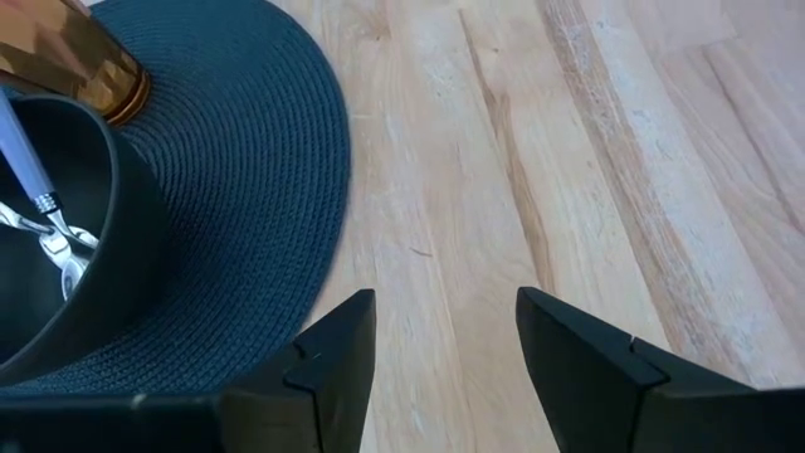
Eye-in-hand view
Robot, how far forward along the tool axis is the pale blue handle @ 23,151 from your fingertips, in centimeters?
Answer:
11.0 centimeters.
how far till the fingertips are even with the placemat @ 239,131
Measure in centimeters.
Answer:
17.5 centimeters.
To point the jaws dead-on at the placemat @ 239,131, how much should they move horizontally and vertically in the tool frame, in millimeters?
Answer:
Left: 120 millimeters, up: 26 millimeters.
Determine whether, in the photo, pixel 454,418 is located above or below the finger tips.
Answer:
Below.
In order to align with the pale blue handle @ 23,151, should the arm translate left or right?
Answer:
Left.
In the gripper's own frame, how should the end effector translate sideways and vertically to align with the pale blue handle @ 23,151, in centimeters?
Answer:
Left: 20.5 centimeters, up: 2.3 centimeters.
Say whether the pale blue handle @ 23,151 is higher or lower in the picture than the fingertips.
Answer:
Higher.
